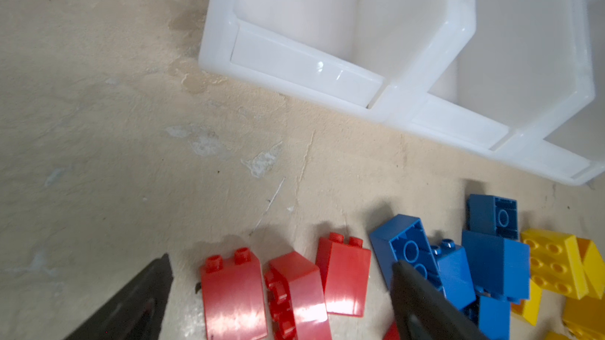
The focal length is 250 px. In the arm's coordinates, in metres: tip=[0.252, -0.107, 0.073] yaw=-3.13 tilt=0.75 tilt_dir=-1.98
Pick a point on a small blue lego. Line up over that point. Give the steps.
Small blue lego: at (450, 254)
Spot straight below the gripper: (243, 245)
Gap right in the image: about 0.161 m
Gap up in the image: about -0.017 m
Image right, in the arm's axes = (cos(yaw), sin(yaw)) = (cos(-3.13), sin(-3.13)) = (-1.000, -0.012)
Image up, in the arm's axes = (-sin(yaw), cos(yaw)) = (0.012, -1.000)
Move = gap right * image right + gap up * image up = 0.161 * (-1.000, -0.012) + (-0.017) * (0.012, -1.000) = (-0.161, 0.015) m
Goal = tip + move = (0.252, -0.107) + (-0.161, 0.015) = (0.091, -0.092) m
Length of the move = sqrt((-0.161)^2 + 0.015^2) = 0.162 m
Lined up before moving (within 0.02 m)? 0.162 >= 0.02, so no
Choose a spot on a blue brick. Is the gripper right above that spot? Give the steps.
Blue brick: at (492, 210)
Spot straight below the gripper: (243, 245)
Gap right in the image: about 0.205 m
Gap up in the image: about 0.013 m
Image right, in the arm's axes = (cos(yaw), sin(yaw)) = (cos(-3.13), sin(-3.13)) = (-1.000, -0.012)
Image up, in the arm's axes = (-sin(yaw), cos(yaw)) = (0.012, -1.000)
Move = gap right * image right + gap up * image up = 0.205 * (-1.000, -0.012) + 0.013 * (0.012, -1.000) = (-0.205, -0.015) m
Goal = tip + move = (0.252, -0.107) + (-0.205, -0.015) = (0.047, -0.122) m
Length of the move = sqrt((-0.205)^2 + (-0.015)^2) = 0.206 m
Lined up (within 0.02 m)? 0.206 >= 0.02, so no
